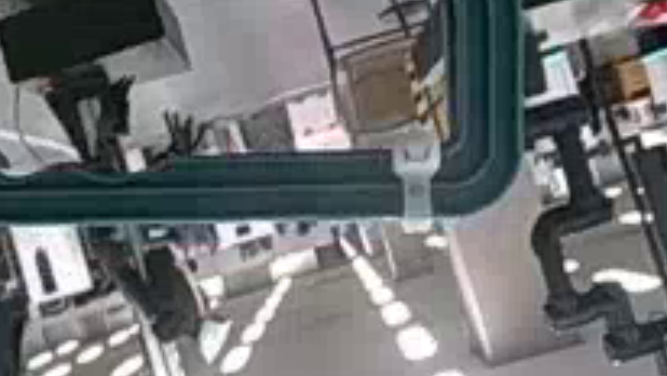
Where along the depth axis is the spot at pixel column 50, row 24, counting from the camera?
1. 1.44 m
2. 2.44 m
Answer: 2.
Can you tell if the spot at pixel column 565, row 316 is closer to the camera than the spot at pixel column 72, row 27?
1. No
2. Yes
Answer: 2.
Give me the range from the camera to the spot at pixel column 539, row 21.
1. 1.48 m
2. 3.18 m
Answer: 1.
How far is the spot at pixel column 568, row 316 from me, looking through this camera?
1. 0.35 m
2. 0.58 m
3. 0.99 m
4. 1.68 m
Answer: 4.
